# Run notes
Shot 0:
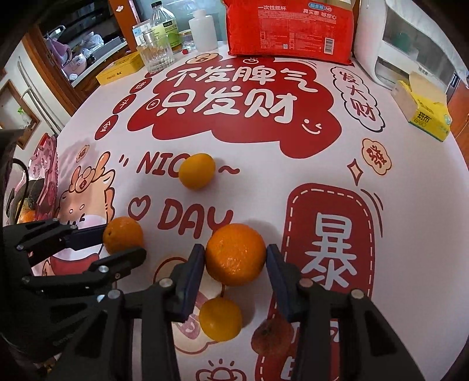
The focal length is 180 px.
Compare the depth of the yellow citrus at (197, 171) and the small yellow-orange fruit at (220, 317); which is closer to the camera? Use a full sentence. In the comparison between the yellow citrus at (197, 171) and the small yellow-orange fruit at (220, 317), the closer to the camera is the small yellow-orange fruit.
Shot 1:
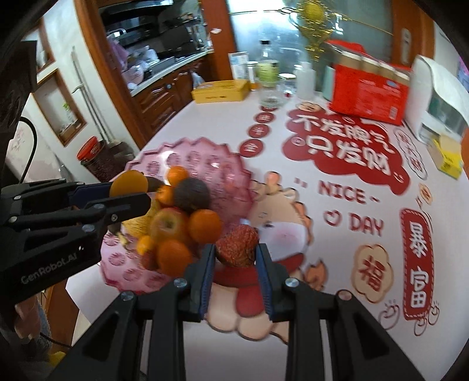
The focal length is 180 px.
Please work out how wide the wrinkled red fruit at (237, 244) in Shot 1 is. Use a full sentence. The width of the wrinkled red fruit at (237, 244) in Shot 1 is 2.6 centimeters.
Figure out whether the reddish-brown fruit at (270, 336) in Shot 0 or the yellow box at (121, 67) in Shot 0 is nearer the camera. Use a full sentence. For the yellow box at (121, 67) in Shot 0 versus the reddish-brown fruit at (270, 336) in Shot 0, closer to the camera is the reddish-brown fruit.
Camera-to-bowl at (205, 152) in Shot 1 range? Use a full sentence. Looking through the camera, the bowl at (205, 152) in Shot 1 is about 30.0 centimeters away.
